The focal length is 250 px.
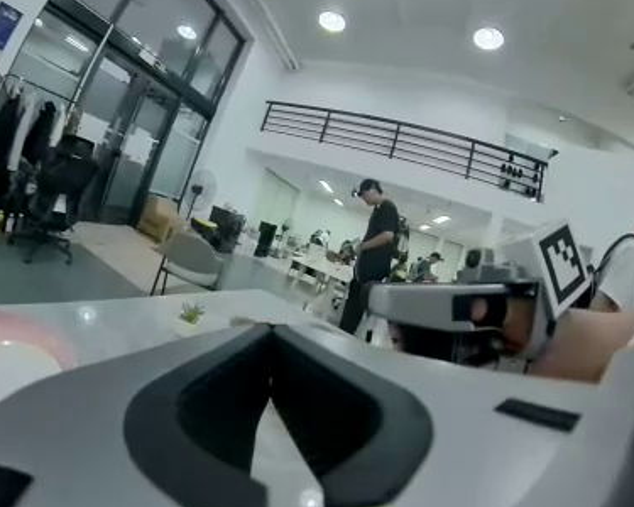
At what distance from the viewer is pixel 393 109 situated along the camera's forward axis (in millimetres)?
4871

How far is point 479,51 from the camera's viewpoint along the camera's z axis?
3712 millimetres

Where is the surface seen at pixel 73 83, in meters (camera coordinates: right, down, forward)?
(-3.010, -2.042, 1.829)

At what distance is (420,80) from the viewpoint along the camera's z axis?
4786 millimetres

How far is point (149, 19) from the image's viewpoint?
2277 millimetres

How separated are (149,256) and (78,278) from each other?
1.285 m

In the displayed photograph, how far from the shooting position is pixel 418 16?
3397 mm

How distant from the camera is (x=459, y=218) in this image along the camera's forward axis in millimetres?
5384

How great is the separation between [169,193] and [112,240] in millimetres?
1767

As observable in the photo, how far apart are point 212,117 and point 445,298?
5366mm

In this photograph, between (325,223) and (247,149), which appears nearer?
(247,149)

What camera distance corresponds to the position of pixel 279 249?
22.109ft

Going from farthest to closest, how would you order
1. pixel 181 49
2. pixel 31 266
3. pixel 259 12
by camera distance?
pixel 259 12 > pixel 181 49 > pixel 31 266

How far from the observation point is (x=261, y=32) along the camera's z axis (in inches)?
164.75

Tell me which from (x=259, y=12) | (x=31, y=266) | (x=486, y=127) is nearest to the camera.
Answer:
(x=31, y=266)

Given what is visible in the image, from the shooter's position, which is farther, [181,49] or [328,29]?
[328,29]

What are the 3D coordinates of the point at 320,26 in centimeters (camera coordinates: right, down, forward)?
(28.6, -475.5, 415.5)

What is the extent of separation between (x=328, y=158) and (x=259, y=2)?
11.246 ft

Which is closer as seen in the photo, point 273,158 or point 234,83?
point 234,83

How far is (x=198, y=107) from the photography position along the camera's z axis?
388.1 cm

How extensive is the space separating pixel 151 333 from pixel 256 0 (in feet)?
18.404

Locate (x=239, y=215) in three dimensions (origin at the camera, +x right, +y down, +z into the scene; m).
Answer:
(-1.546, -0.741, 4.906)

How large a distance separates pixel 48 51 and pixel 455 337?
13.339 feet
